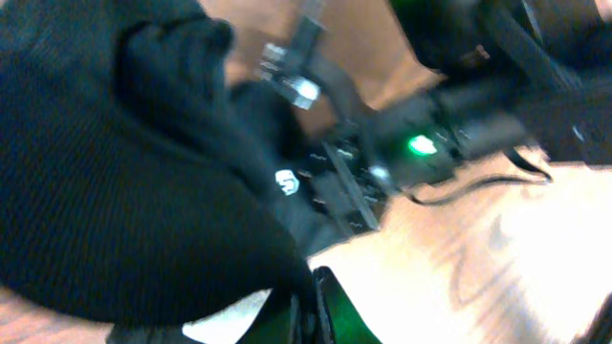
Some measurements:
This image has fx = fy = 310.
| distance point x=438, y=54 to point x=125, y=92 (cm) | 20.9 |
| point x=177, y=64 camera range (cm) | 23.0 |
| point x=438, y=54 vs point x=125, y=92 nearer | point x=438, y=54 |
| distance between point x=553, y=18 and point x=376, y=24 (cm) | 23.6 |
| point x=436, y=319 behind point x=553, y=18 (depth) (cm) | 18.5 |
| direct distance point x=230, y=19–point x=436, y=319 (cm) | 35.7 |
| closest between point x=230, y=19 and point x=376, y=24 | point x=230, y=19 |
